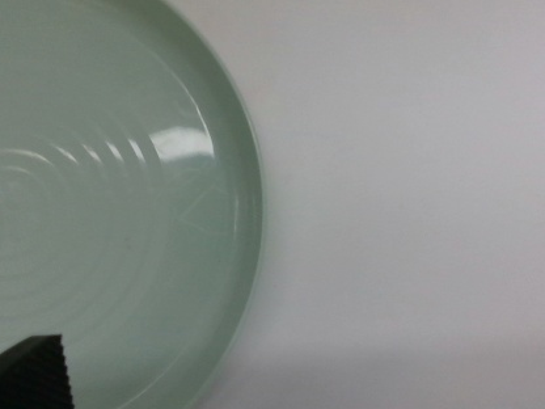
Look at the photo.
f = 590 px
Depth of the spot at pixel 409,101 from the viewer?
about 0.208 meters
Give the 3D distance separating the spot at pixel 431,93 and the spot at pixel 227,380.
about 0.122 meters
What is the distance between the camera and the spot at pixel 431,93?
about 0.208 meters
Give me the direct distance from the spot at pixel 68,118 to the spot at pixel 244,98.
about 0.061 meters
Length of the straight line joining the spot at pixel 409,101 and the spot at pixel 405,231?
about 0.046 meters
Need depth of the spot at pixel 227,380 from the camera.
about 0.202 meters
